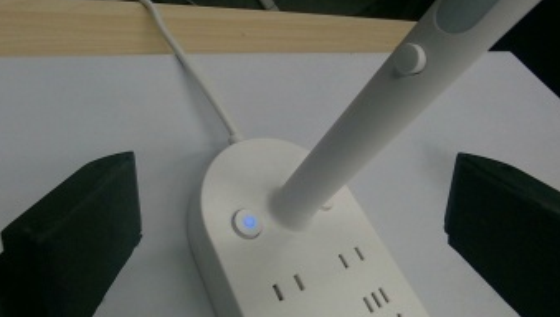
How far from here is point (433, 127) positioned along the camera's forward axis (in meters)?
0.38

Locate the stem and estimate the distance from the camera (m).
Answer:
(372, 111), 0.132 m

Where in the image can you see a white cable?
(187, 63)

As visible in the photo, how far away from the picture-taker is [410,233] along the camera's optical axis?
0.895 feet

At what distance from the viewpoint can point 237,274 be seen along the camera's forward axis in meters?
0.17

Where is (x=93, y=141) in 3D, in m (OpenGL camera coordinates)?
(-0.111, 0.010, -0.205)

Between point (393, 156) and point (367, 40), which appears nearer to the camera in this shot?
point (393, 156)

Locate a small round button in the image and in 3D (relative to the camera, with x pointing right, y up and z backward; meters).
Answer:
(246, 222), at (-0.017, -0.032, -0.181)

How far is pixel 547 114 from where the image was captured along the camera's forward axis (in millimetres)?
526

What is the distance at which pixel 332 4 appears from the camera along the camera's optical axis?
2.07 m

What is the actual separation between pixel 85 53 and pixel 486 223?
28.8 centimetres

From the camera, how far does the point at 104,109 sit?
22.0cm

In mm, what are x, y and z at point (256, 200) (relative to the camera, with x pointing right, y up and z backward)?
(-13, -23, -193)

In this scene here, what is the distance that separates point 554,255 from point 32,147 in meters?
0.22

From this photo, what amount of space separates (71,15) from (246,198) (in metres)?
0.23

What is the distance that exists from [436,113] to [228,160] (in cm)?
28.3

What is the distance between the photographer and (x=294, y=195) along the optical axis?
0.18 m

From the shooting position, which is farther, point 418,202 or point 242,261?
point 418,202

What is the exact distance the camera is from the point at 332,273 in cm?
18.8

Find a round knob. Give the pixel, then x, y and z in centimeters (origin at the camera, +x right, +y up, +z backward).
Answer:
(410,58), at (4.1, 3.2, -11.4)

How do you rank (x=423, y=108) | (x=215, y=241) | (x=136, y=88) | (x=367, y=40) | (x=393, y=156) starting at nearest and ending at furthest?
1. (x=423, y=108)
2. (x=215, y=241)
3. (x=136, y=88)
4. (x=393, y=156)
5. (x=367, y=40)
